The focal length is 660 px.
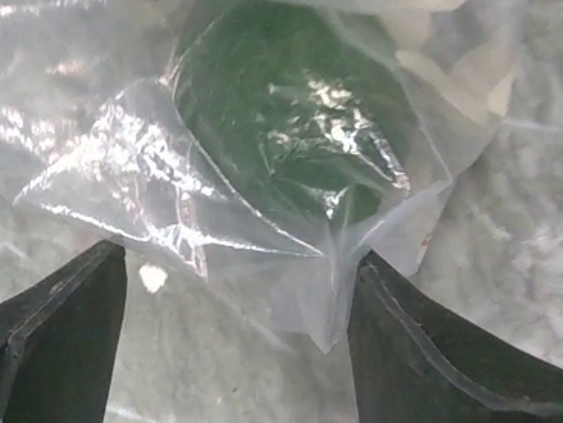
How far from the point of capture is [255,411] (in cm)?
22.6

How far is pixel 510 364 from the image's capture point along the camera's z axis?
3.31 inches

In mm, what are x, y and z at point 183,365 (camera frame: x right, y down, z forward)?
(-34, 53, 229)

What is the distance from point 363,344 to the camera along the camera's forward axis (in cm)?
12.3

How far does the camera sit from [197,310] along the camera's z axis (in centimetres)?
23.0

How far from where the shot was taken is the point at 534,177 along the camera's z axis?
223 millimetres

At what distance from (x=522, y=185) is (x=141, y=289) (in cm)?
13.5

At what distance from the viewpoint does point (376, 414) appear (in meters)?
0.113

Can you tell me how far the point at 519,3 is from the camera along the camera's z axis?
224 millimetres

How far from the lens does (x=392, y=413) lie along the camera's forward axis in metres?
0.099

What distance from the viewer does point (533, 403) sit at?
0.066 meters

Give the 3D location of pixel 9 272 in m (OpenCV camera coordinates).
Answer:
(-0.099, 0.022, 0.238)

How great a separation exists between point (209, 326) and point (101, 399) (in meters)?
0.101

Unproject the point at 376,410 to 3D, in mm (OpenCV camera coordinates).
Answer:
(16, 33, 112)
